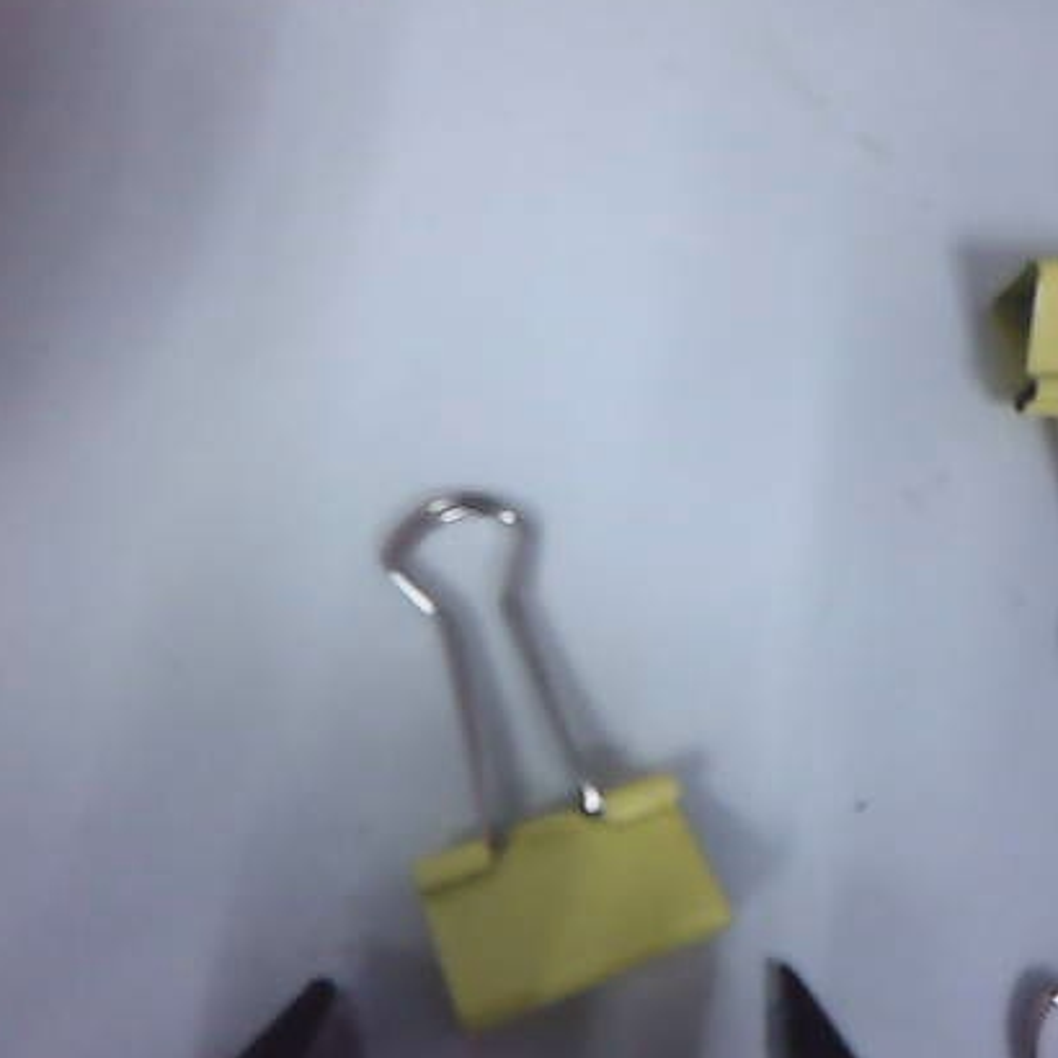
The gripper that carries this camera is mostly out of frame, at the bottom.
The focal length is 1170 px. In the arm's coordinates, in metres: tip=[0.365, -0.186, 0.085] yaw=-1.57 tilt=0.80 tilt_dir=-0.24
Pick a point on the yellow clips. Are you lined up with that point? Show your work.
Yellow clips: pixel (574, 894)
Where the gripper would land if lowered vertically: (548, 1011)
Error right in the picture ≈ 0.002 m
Error up in the picture ≈ 0.010 m
Picture right, in the arm's axes = (cos(yaw), sin(yaw)) = (cos(-1.57), sin(-1.57)) = (0.001, -1.000)
Picture up, in the arm's axes = (-sin(yaw), cos(yaw)) = (1.000, 0.001)
Move = error right × picture right + error up × picture up = 0.002 × (0.001, -1.000) + 0.010 × (1.000, 0.001) = (0.010, -0.002) m
Goal = tip + move = (0.365, -0.186) + (0.010, -0.002) = (0.375, -0.188) m
Distance to move = √(0.010² + (-0.002)²) = 0.010 m
Lined up (within 0.02 m)? 0.010 < 0.02, so yes
